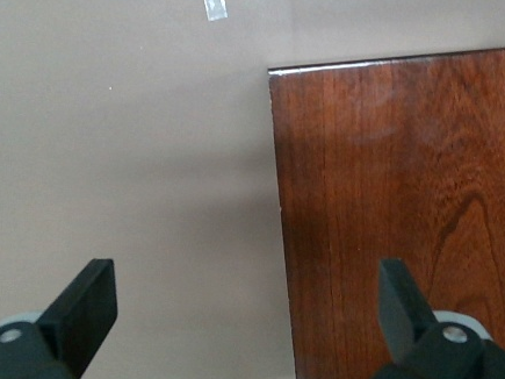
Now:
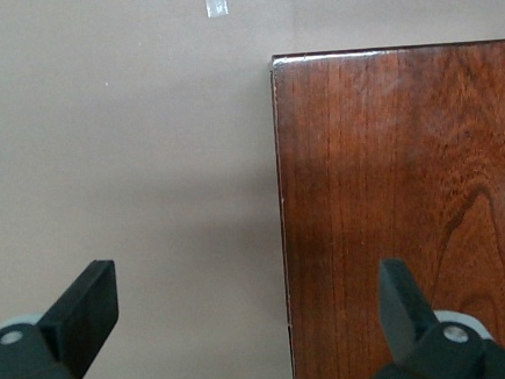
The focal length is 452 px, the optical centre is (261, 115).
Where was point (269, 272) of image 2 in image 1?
[273, 268]
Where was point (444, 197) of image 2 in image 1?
[438, 203]
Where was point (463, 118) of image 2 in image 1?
[457, 126]
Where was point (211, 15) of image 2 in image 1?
[211, 18]
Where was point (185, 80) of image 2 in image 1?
[186, 83]
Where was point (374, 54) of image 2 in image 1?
[367, 65]
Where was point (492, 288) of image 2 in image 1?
[486, 291]
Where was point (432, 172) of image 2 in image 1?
[426, 180]
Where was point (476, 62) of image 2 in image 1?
[470, 71]
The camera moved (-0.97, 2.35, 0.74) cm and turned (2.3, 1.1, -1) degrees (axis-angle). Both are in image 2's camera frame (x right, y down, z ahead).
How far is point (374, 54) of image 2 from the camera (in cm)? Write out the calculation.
In image 1: (367, 65)
Lens distortion: small
With the camera's turn undone = (367, 65) rotated by (-2.3, -1.1, 1) degrees = (358, 85)
Parallax in y = 85 - 54 = 31 px
Pixels from centre = 85 - 115 = -30 px
Depth = (focal length * move down - pixels from centre * move ahead) / parallax = (452 * 2.35 - (-30) * 0.74) / 31 = (1062.2 - (-22.2)) / 31 = 1084.4 / 31 = 35.0 cm
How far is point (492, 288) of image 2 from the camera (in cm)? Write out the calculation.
In image 1: (486, 291)
Lens distortion: small
With the camera's turn undone = (486, 291) rotated by (-2.3, -1.1, 1) degrees = (476, 314)
Parallax in y = 314 - 288 = 26 px
Pixels from centre = 314 - 115 = 199 px
Depth = (focal length * move down - pixels from centre * move ahead) / parallax = (452 * 2.35 - 199 * 0.74) / 26 = (1062.2 - 147.26) / 26 = 914.94 / 26 = 35.2 cm
